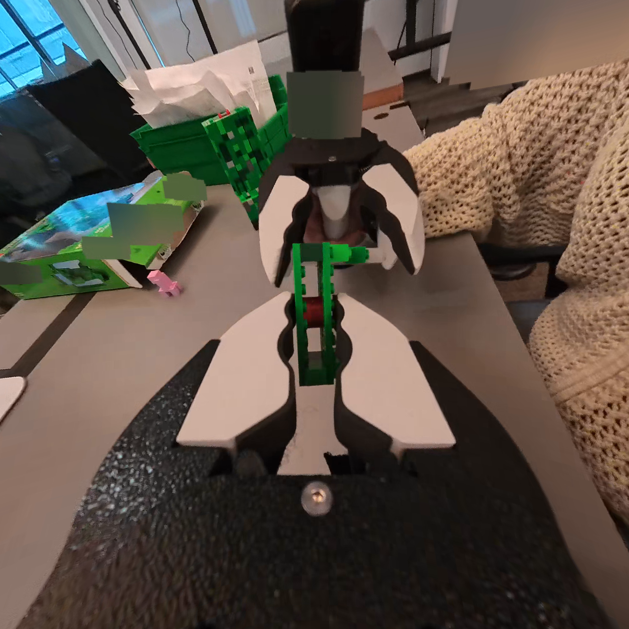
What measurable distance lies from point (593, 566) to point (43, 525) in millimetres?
377

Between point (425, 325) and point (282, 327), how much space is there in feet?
0.609

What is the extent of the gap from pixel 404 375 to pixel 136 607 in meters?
0.072

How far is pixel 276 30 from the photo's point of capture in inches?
118.27

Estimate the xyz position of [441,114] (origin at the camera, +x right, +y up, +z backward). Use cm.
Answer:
(114.9, 181.3, -238.8)

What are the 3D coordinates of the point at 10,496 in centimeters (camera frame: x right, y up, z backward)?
(-27.7, -16.6, -24.1)

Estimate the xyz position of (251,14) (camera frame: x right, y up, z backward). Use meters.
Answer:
(-0.703, 3.323, -2.927)

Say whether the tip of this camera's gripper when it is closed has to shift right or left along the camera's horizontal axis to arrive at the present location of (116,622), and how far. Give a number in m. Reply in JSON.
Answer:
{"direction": "left", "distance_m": 0.028}

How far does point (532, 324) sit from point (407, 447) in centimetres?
40.3

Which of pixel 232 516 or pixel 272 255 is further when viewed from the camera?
pixel 272 255

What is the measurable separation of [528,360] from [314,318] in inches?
7.37

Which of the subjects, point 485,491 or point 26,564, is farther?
point 26,564

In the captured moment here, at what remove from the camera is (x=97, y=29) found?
287.8 cm

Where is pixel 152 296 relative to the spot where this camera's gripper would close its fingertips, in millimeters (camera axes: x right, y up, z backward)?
(-239, 18, -246)

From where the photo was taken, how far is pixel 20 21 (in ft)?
9.501

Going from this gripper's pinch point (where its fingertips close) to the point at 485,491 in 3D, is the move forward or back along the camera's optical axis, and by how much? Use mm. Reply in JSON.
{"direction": "back", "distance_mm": 90}

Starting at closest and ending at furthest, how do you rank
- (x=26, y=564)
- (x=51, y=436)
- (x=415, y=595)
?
1. (x=415, y=595)
2. (x=26, y=564)
3. (x=51, y=436)

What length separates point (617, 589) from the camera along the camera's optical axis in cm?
12.8

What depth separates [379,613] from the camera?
37 millimetres

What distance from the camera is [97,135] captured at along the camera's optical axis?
1071 millimetres

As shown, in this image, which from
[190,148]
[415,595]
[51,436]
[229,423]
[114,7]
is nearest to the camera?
[415,595]

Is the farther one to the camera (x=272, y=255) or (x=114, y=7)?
(x=114, y=7)

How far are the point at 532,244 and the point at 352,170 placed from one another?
12.73 inches

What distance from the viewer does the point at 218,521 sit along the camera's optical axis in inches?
1.83

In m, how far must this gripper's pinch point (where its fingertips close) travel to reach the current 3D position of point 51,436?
0.331

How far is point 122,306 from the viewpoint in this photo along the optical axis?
394 millimetres

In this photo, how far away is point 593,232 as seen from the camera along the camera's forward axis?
0.217 meters
